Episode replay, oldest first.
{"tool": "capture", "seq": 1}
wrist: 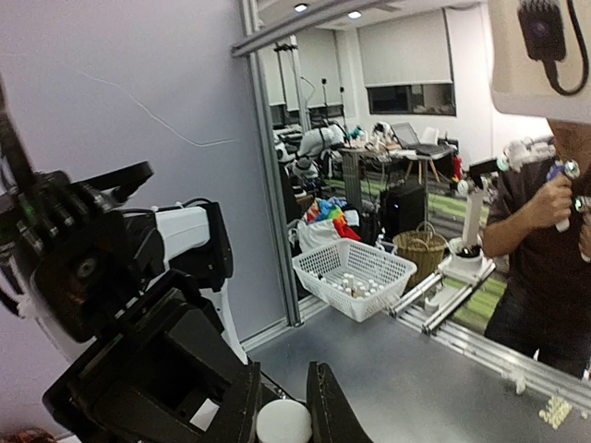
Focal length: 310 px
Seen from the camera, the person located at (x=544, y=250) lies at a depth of 0.67 meters.
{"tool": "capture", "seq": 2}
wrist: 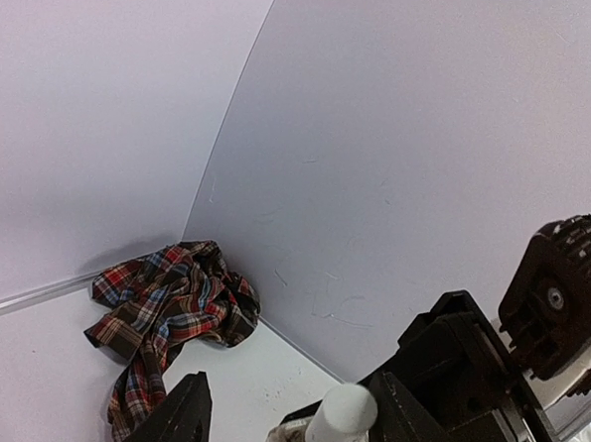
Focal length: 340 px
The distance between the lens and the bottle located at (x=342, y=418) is 0.08 meters.
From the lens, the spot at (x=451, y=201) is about 0.55 meters away.
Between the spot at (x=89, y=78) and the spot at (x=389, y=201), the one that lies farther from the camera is the spot at (x=389, y=201).
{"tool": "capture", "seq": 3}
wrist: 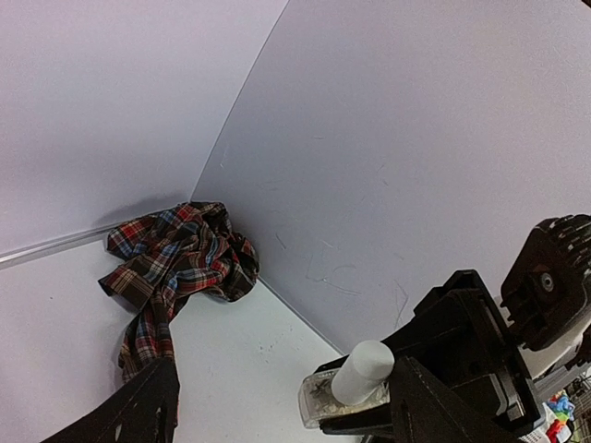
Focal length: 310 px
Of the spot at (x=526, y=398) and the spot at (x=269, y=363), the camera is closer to the spot at (x=526, y=398).
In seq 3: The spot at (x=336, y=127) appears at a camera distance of 0.65 meters.
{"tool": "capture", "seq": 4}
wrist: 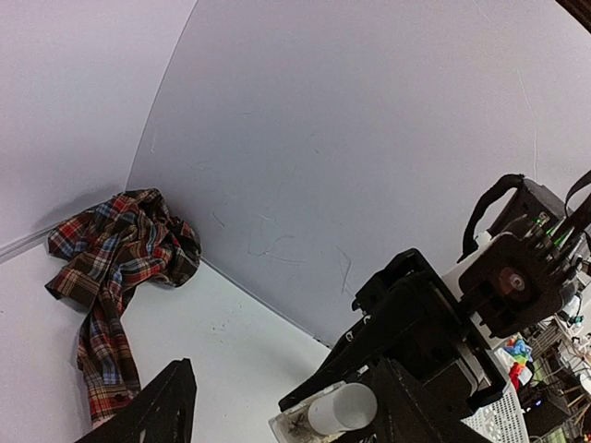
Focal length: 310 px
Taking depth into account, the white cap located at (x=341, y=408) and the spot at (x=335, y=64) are 0.60 meters apart.
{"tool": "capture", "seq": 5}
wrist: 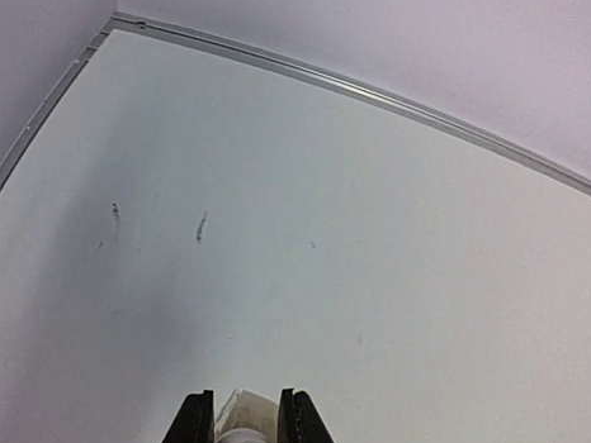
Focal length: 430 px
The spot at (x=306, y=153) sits 0.36 meters from the camera.
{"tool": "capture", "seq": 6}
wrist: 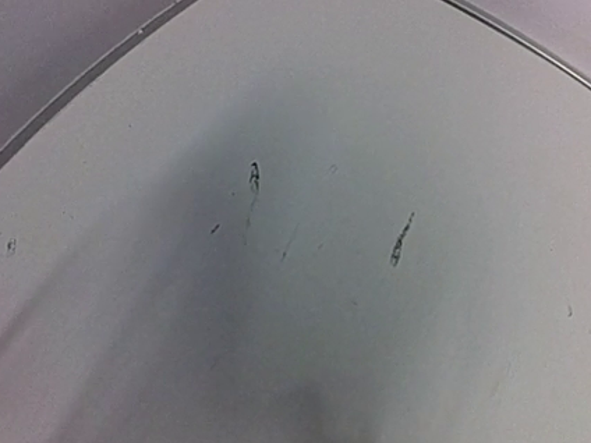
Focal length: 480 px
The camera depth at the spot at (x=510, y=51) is 0.27 meters.
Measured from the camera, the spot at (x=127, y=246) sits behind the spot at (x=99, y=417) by 0.03 meters.
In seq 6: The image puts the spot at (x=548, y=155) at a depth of 0.23 meters.
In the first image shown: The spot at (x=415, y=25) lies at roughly 3.99 meters from the camera.
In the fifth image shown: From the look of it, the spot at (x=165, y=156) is 0.32 meters from the camera.
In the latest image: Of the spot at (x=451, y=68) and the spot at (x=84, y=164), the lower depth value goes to the spot at (x=84, y=164).
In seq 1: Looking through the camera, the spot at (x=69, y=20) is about 0.39 meters away.
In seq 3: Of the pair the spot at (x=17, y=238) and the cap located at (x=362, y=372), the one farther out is the spot at (x=17, y=238).
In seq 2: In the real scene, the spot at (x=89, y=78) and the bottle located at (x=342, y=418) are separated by 0.57 meters, point to point.
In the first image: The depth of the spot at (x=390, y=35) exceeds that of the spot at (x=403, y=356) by 3.71 meters.
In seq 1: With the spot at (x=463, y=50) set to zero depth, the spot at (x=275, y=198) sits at -2.88 meters.
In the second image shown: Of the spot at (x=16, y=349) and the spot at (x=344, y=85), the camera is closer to the spot at (x=16, y=349).
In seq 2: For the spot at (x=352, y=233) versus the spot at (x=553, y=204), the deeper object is the spot at (x=352, y=233).
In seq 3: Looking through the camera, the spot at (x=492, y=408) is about 0.10 meters away.
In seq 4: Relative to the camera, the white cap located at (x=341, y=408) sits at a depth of 0.08 meters.
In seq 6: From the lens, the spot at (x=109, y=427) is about 0.13 meters away.
